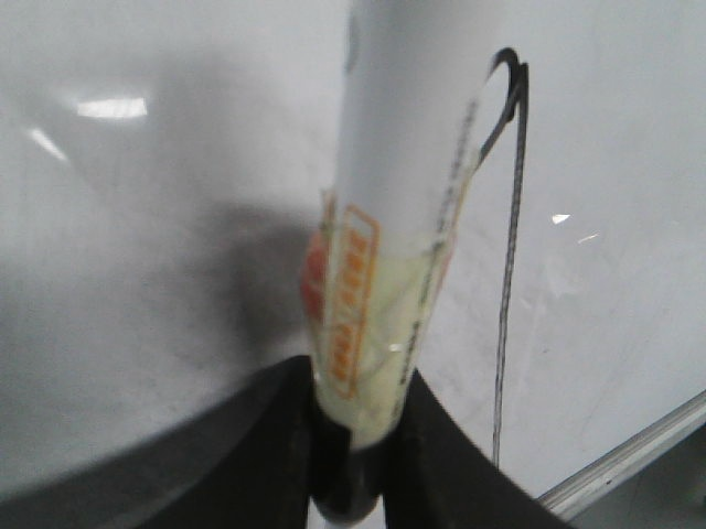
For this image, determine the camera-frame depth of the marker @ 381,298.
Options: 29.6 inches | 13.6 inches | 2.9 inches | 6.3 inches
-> 2.9 inches
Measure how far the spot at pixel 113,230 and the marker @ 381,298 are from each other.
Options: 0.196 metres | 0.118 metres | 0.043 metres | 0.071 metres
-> 0.043 metres
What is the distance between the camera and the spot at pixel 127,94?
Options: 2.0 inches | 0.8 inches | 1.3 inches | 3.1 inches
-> 3.1 inches
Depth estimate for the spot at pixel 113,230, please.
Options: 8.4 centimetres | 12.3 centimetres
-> 8.4 centimetres
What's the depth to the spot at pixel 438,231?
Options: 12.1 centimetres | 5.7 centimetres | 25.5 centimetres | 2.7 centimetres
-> 12.1 centimetres
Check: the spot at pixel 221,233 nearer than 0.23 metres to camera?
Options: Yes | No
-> Yes
